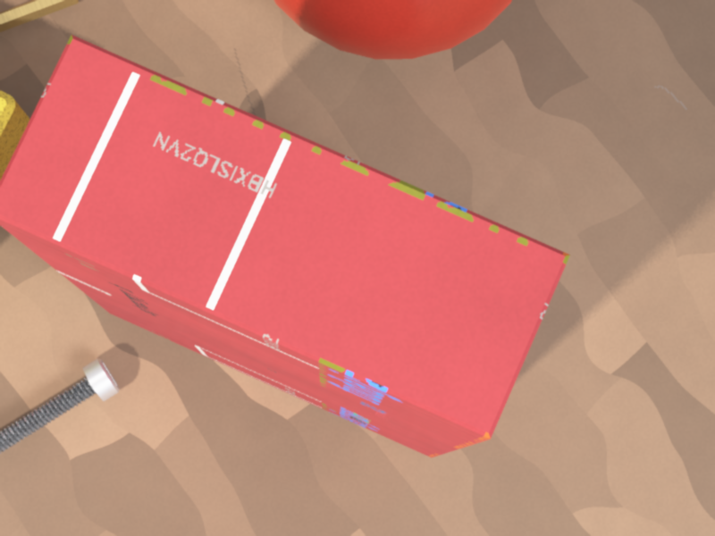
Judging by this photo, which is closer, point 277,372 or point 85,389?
point 277,372

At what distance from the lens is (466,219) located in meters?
0.299

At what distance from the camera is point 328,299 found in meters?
0.297

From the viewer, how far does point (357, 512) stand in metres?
0.464

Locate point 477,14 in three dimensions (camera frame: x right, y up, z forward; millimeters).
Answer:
(32, 68, 434)

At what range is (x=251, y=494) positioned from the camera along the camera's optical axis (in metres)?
0.464

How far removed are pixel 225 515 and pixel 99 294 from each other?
0.097 m

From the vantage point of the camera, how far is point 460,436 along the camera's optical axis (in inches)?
12.71

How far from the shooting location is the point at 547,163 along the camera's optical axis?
18.83 inches

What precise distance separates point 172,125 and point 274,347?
47mm

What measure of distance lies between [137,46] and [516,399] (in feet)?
0.502

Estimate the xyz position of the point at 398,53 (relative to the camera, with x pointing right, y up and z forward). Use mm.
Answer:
(11, 59, 442)

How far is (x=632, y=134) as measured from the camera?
0.480m

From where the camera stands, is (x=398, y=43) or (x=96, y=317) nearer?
(x=398, y=43)

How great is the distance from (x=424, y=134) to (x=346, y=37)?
0.054 metres

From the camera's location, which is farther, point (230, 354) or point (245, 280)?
point (230, 354)

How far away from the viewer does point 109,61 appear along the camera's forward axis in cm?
30.2
